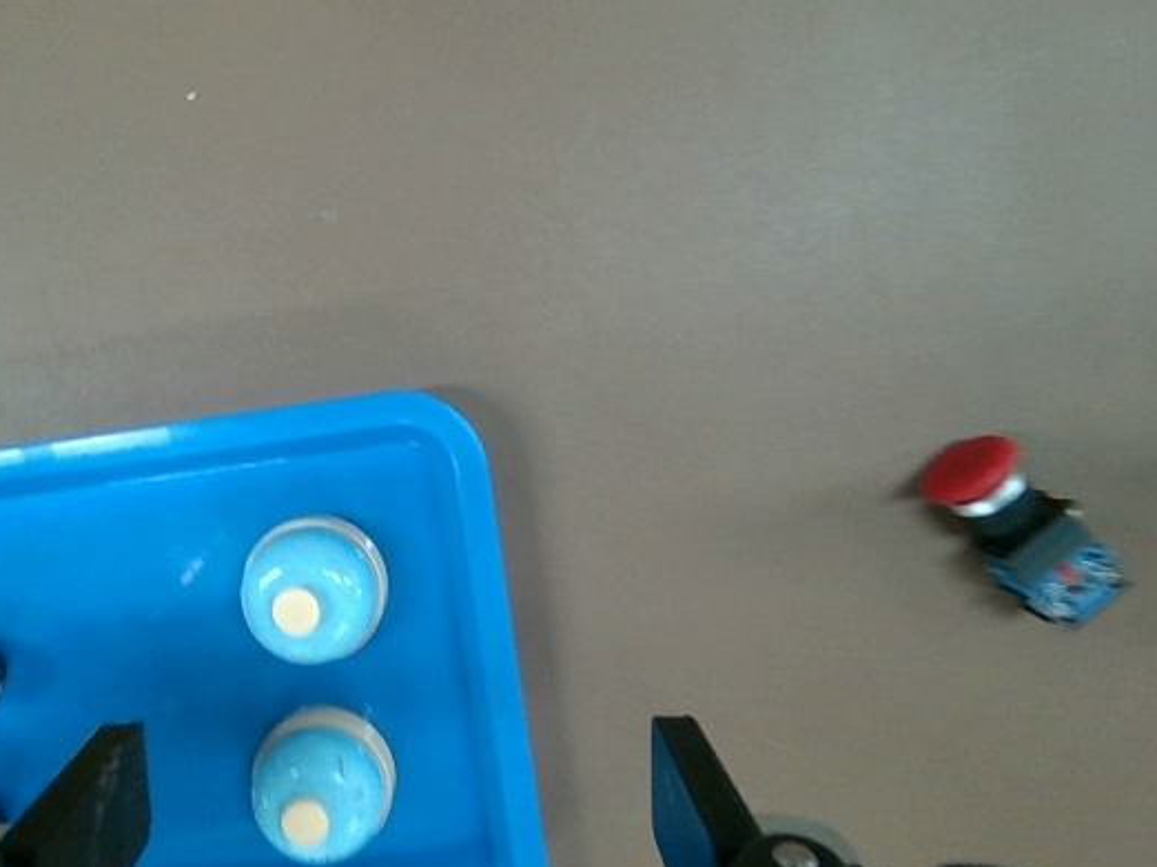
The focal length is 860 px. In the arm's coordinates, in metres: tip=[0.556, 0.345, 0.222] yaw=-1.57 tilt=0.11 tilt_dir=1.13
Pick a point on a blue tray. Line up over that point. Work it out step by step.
Blue tray: at (83, 557)
Going straight down, the gripper lands at: (471, 535)
Gap right in the picture ≈ -0.183 m
Gap up in the picture ≈ -0.018 m
Picture right, in the arm's axes = (cos(yaw), sin(yaw)) = (cos(-1.57), sin(-1.57)) = (0.001, -1.000)
Picture up, in the arm's axes = (-sin(yaw), cos(yaw)) = (1.000, 0.001)
Move = gap right × picture right + gap up × picture up = -0.183 × (0.001, -1.000) + (-0.018) × (1.000, 0.001) = (-0.018, 0.183) m
Goal = tip + move = (0.556, 0.345) + (-0.018, 0.183) = (0.538, 0.528) m
Length of the move = √((-0.018)² + 0.183²) = 0.184 m
Already lined up (within 0.02 m)? 0.184 ≥ 0.02, so no
